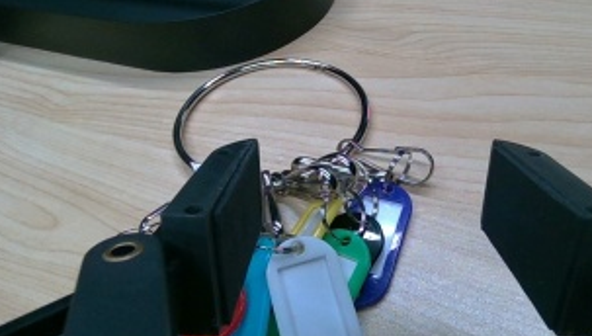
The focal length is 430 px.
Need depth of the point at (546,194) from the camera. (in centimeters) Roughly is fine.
7 centimeters.
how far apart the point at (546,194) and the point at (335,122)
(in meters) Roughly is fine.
0.12 meters.
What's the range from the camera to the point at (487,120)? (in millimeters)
172 millimeters.
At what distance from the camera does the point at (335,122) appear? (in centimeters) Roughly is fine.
19 centimeters.
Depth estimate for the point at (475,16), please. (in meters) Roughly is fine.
0.22 meters.
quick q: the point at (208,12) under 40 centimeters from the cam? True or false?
True.
